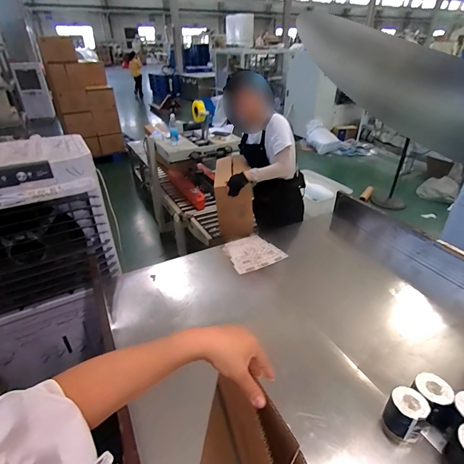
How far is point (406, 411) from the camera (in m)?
0.81
